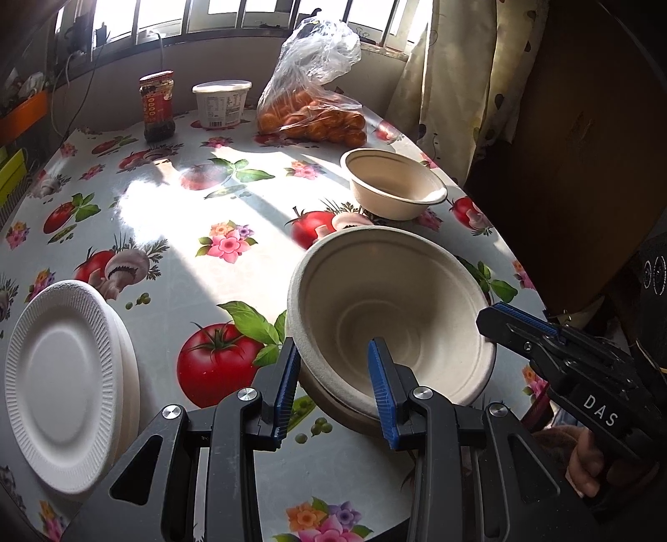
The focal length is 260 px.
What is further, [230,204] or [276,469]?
[230,204]

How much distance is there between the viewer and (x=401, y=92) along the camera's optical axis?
60.7cm

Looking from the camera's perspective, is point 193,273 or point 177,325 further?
point 193,273

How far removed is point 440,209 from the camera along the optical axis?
0.351 metres

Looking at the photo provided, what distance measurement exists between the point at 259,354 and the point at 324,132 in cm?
39.3

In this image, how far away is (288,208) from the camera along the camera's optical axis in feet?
0.915

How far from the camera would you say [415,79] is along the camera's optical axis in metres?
0.550

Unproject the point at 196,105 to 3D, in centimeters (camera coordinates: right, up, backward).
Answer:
(-34.7, 44.6, -47.3)

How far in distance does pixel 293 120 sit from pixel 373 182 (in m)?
0.200

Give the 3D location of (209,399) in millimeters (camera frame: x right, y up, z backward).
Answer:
(-82, -81, -145)

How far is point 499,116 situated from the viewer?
2.158 feet

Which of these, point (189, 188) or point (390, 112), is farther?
point (390, 112)

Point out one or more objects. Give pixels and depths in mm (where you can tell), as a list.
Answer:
- large beige paper bowl (388, 300): 189 mm
- dark sauce jar (157, 106): 296 mm
- white tub (221, 104): 359 mm
- smaller beige bowl (392, 188)
- curtain (437, 84): 440 mm

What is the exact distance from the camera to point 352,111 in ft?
1.296

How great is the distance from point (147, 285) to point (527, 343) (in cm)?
28.1

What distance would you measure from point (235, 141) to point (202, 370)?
37.9 cm

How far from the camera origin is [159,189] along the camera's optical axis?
262 millimetres

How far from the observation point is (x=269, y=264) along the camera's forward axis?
0.225 m
